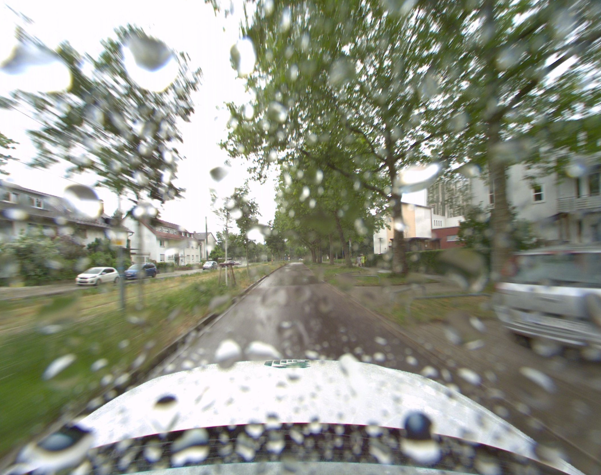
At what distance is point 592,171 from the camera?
1951 cm

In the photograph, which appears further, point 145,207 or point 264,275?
point 264,275

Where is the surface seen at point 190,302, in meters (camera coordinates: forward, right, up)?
(8.05, -3.34, -1.94)

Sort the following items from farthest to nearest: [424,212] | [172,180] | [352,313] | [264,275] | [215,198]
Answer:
[424,212] > [264,275] > [215,198] > [352,313] > [172,180]

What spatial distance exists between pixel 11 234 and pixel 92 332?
2920cm

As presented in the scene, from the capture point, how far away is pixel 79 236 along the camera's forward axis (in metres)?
29.0

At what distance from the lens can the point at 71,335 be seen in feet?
13.0

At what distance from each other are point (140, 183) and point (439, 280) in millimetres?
13237

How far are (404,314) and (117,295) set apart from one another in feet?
42.2

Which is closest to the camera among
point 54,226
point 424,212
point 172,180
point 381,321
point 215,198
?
point 172,180

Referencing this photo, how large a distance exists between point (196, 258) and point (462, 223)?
197ft

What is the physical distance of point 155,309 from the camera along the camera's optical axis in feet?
22.7

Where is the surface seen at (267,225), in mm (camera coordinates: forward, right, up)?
(41093, -5051, 1729)

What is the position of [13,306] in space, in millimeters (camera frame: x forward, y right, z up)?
(9800, -11091, -2622)

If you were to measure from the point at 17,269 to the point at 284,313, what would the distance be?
24.3m

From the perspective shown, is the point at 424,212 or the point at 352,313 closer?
the point at 352,313

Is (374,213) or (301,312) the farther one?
(374,213)

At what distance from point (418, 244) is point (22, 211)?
37603 millimetres

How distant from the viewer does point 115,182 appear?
4519 millimetres

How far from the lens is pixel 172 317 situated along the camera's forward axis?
6412 millimetres

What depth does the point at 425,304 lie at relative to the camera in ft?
23.5

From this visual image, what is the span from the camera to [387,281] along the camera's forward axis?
1397cm

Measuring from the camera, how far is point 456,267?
16188 millimetres
